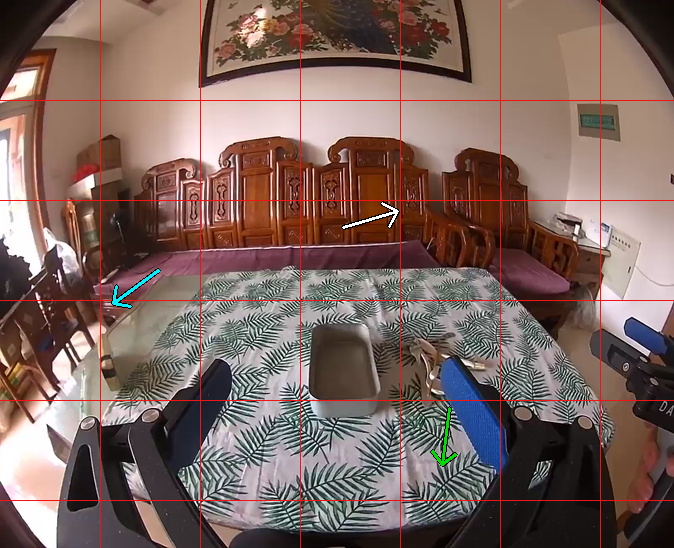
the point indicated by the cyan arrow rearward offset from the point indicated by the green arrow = 29.8 in
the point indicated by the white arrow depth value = 58.5 in
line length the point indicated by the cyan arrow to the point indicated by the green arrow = 64.6 in
